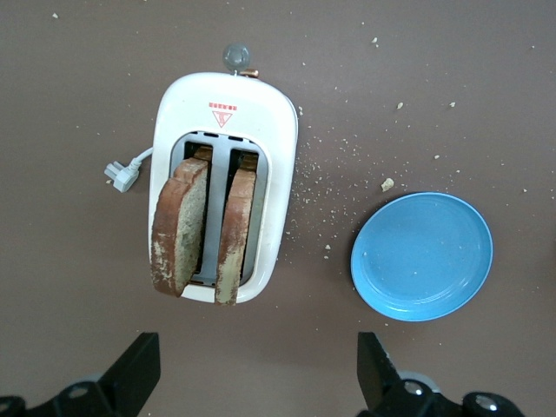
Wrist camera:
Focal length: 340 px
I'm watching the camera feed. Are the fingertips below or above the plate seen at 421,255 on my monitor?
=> below
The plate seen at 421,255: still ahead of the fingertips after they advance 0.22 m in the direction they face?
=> yes
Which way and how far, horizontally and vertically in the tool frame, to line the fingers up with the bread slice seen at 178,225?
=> left: 0.065 m; up: 0.045 m
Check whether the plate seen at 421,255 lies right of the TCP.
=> yes
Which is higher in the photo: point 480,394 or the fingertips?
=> the fingertips
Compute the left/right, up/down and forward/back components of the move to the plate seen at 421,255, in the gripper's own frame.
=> right: 0.214 m; down: 0.030 m; forward: 0.323 m
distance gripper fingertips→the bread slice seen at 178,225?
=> 0.118 m
